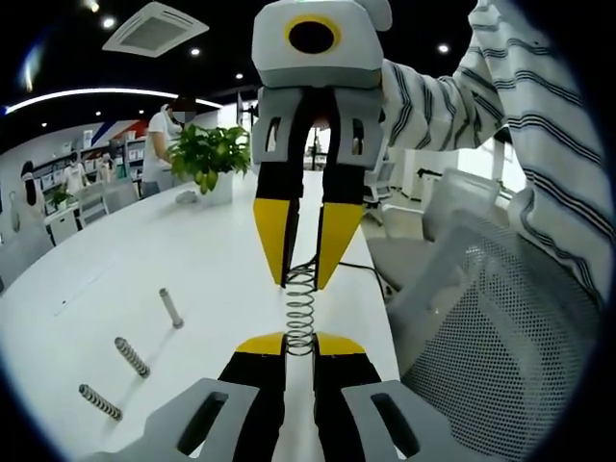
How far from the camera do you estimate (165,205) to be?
30.78 inches

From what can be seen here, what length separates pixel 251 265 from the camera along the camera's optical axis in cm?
36.2

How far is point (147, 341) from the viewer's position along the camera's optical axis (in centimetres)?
18.0

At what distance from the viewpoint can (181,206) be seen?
0.752m

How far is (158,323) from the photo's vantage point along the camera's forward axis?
0.211 meters

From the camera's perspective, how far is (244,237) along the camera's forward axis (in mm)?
472

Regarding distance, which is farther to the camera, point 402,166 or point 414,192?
point 402,166

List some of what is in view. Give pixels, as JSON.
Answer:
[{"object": "spring", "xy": [300, 310]}, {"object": "mesh chair", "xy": [500, 319]}]

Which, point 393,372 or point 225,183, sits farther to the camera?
point 225,183

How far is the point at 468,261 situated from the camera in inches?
6.94

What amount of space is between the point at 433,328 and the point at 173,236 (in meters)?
0.593

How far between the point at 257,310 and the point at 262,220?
7.46 inches

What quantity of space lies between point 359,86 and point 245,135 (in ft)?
2.218

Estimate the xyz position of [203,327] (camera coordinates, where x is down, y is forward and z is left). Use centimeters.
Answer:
(11.3, 22.1, 12.7)

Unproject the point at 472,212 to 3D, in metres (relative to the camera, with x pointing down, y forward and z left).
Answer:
(-0.033, 0.179, -0.203)

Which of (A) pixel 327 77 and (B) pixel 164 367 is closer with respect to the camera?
(A) pixel 327 77

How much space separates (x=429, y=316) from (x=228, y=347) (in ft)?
0.802

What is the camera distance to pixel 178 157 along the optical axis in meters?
0.604
